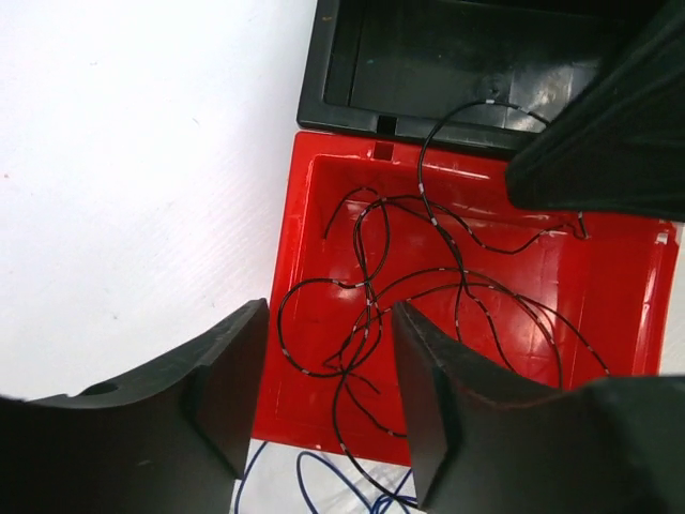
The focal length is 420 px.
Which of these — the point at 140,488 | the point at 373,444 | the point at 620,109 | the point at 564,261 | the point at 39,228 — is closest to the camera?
the point at 140,488

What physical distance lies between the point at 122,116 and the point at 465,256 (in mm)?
211

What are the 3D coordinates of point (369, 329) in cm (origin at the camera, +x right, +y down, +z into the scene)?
(1.3, 3.5, 22.4)

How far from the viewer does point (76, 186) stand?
242 mm

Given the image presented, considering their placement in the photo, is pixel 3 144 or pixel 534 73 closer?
pixel 534 73

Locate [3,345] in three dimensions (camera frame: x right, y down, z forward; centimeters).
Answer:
(-19.9, 4.8, 24.1)

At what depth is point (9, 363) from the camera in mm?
241

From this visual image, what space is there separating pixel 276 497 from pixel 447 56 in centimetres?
25.9

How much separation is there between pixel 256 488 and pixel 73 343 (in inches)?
5.26

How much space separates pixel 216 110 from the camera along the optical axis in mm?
238

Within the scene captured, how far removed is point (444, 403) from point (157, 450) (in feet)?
0.153

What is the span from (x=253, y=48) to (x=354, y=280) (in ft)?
0.474

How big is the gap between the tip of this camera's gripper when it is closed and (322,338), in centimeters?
8.1

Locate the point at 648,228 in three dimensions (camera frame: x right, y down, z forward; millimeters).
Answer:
(135, -15, 185)

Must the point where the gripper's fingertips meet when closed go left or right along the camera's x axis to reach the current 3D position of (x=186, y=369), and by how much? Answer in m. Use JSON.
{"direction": "left", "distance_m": 0.026}

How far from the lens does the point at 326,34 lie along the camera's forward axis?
0.155 metres

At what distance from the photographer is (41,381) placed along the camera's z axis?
23.9cm

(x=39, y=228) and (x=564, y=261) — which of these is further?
(x=39, y=228)

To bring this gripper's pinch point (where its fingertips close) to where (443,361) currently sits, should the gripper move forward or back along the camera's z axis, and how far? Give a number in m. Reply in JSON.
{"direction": "back", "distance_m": 0.061}

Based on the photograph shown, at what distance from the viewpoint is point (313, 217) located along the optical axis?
0.162 m

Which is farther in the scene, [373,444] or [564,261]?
[564,261]

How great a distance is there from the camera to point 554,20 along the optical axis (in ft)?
0.736

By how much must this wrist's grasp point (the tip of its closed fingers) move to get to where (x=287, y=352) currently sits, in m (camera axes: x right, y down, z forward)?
(-0.016, 0.018, 0.010)

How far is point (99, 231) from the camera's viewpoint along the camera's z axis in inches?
9.45

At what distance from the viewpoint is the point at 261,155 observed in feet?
0.774

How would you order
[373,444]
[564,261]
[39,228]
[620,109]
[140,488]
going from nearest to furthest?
[140,488], [620,109], [373,444], [564,261], [39,228]

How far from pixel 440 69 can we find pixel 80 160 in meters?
0.212
